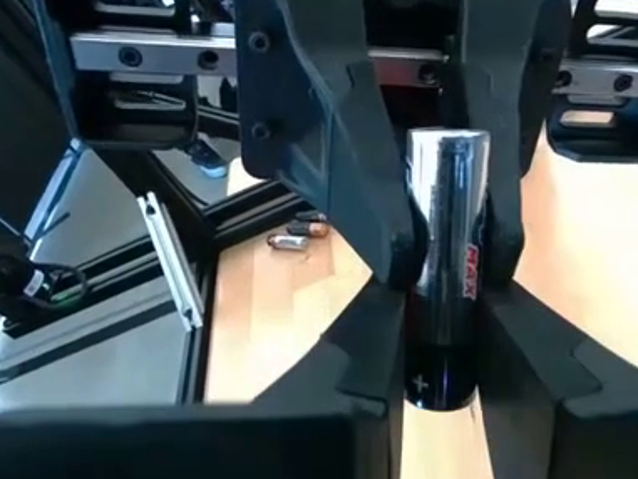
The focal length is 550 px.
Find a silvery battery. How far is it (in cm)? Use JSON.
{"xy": [446, 151], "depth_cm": 8.8}
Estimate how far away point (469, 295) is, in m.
0.092
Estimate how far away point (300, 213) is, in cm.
63.0
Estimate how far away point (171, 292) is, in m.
0.635
